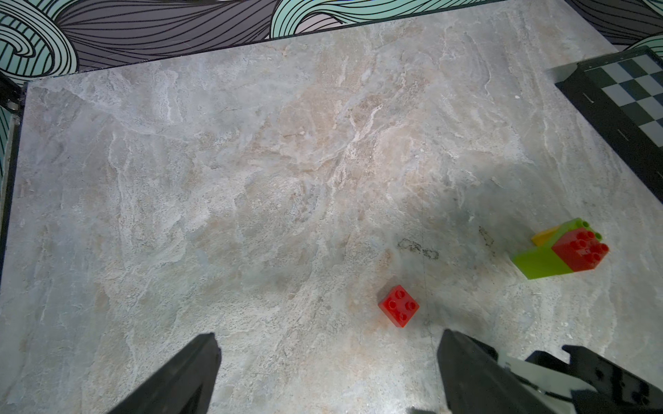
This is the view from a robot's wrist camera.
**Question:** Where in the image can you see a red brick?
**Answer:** [399, 306]

